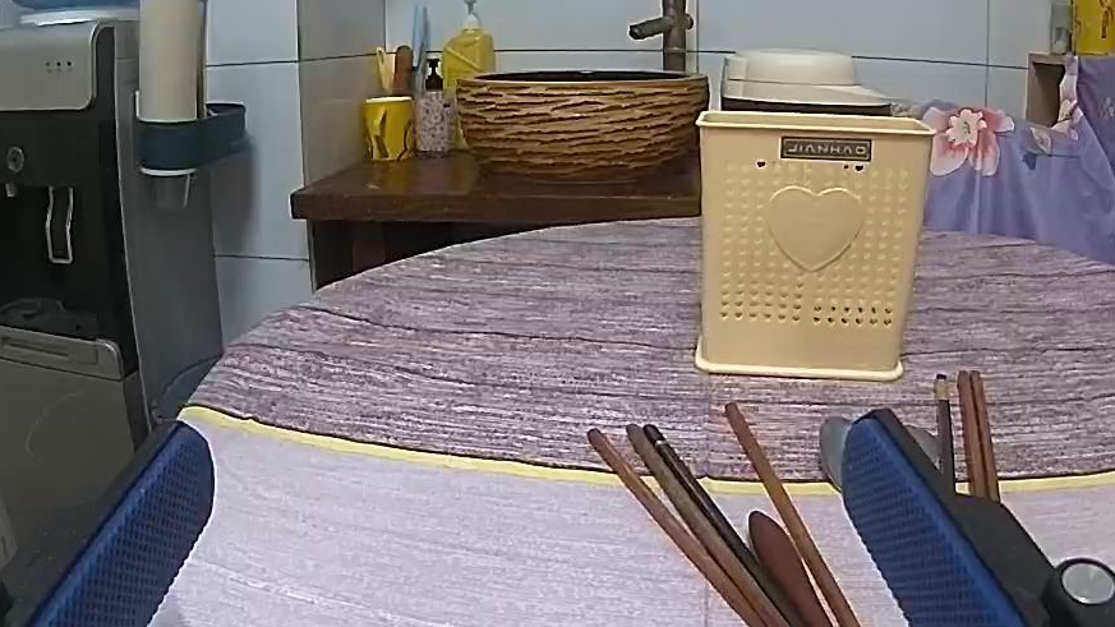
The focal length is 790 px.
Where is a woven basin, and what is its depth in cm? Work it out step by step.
Location: (599, 128)
Opposite edges: (583, 72), (583, 178)
Span in pixels = 178 - 72 = 106 px
Physical span ≈ 14.3 cm
Depth = focal length × physical span / span in pixels = 790 × 14.3 / 106 = 106.6 cm
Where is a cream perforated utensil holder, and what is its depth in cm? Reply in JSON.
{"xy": [812, 202], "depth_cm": 42.7}
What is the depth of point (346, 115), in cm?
128.4
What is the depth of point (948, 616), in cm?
7.0
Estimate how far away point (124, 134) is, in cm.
89.9
